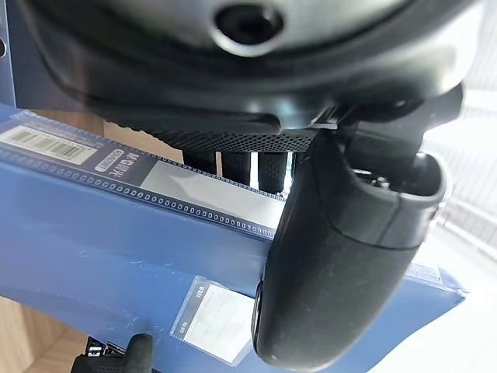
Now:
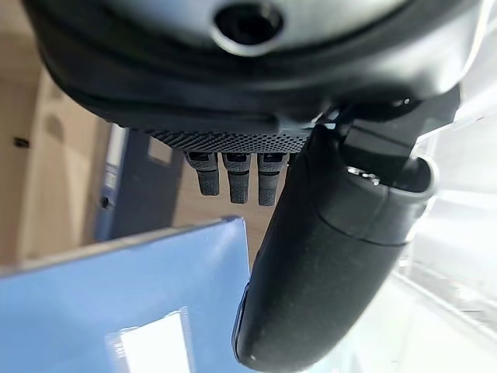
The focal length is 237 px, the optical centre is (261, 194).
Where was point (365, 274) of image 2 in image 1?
on the gripper
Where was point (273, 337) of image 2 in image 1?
on the gripper
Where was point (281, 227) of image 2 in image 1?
on the gripper
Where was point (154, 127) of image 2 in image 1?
on the gripper
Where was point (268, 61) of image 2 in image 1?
on the gripper
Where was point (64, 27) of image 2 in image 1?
on the gripper
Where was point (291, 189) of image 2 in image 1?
on the gripper
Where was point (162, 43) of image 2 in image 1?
on the gripper
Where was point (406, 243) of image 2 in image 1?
on the gripper
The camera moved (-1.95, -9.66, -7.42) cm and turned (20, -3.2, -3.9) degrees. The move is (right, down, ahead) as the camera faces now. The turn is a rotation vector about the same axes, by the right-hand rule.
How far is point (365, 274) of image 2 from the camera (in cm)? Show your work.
In image 1: it moves with the camera, so can't triangulate
Estimated depth ~ 6.1 cm
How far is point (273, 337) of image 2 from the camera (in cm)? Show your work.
In image 1: it moves with the camera, so can't triangulate
Estimated depth ~ 7.7 cm
